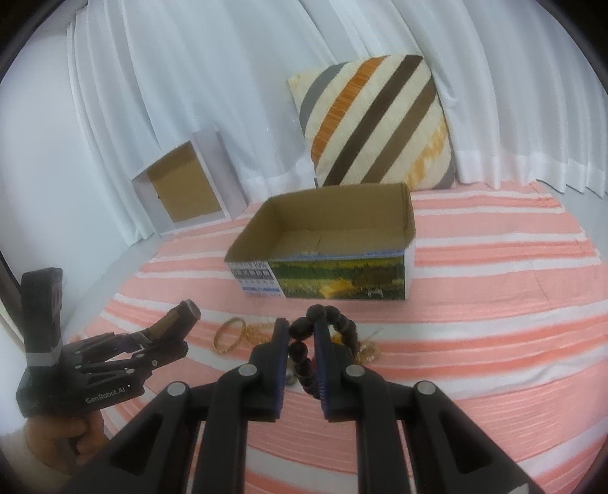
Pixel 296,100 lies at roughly 53.1 cm from the camera.
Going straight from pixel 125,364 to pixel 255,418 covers 12.9 cm.
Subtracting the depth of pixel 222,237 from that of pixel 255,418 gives -58.6 cm.
